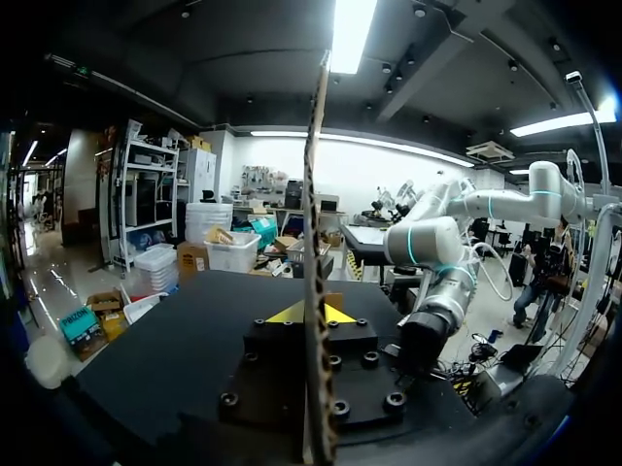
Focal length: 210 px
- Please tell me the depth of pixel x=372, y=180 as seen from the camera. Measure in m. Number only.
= 4.936
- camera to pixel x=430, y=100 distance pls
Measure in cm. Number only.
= 312.1
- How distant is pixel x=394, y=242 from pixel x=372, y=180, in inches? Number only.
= 191.4
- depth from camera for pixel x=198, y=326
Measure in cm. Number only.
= 37.5
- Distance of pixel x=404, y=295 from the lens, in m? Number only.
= 1.868
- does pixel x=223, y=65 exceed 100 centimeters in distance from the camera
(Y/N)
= Y
